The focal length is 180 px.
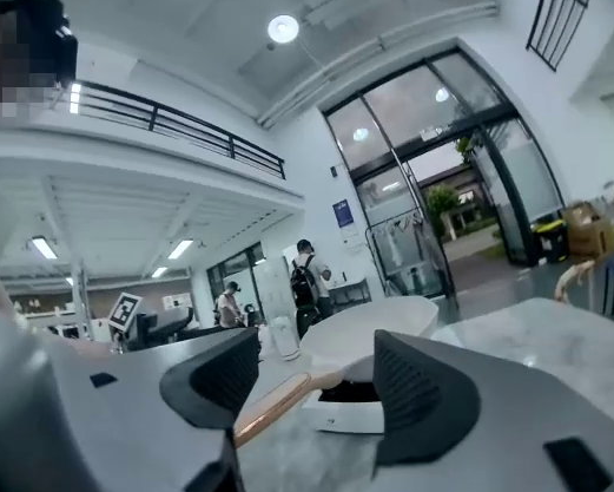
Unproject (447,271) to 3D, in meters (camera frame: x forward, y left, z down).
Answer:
(2.210, -2.094, 0.391)

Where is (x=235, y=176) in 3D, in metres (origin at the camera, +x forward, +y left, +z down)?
(2.148, 0.937, -0.899)

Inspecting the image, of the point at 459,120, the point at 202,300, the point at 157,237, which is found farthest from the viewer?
the point at 202,300

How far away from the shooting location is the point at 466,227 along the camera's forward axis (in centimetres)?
235.3

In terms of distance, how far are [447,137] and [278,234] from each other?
348.8 cm

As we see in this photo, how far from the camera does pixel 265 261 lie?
3437 mm

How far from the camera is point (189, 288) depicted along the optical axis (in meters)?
5.192

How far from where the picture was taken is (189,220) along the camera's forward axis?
2744mm

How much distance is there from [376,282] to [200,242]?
379.9cm

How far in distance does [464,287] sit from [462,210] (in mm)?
1302

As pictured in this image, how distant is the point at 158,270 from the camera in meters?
4.193

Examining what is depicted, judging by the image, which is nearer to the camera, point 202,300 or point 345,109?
point 345,109

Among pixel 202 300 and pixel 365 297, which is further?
pixel 202 300

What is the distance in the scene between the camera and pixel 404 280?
2.526 meters

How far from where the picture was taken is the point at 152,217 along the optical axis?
2.259 m

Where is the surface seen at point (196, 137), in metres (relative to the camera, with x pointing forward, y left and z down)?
(1.929, 1.467, -1.416)

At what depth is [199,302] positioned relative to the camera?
498.2cm

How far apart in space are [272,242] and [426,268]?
286.6cm

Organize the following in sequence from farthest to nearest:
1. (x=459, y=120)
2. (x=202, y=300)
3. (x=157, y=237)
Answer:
(x=202, y=300)
(x=157, y=237)
(x=459, y=120)

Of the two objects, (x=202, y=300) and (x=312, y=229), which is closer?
(x=312, y=229)

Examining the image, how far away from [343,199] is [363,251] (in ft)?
3.036

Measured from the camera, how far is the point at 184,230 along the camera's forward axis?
9.790ft

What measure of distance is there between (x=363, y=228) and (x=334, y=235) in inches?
20.21
